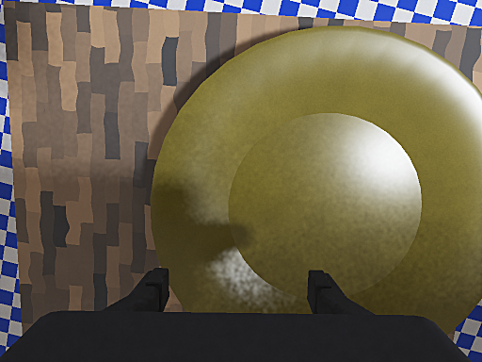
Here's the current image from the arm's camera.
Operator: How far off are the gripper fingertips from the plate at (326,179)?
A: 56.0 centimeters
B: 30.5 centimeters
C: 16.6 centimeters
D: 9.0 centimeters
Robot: D: 9.0 centimeters
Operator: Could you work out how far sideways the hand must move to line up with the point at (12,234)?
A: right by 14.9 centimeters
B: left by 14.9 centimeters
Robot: B: left by 14.9 centimeters
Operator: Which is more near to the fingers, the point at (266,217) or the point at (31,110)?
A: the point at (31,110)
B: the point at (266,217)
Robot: B: the point at (266,217)
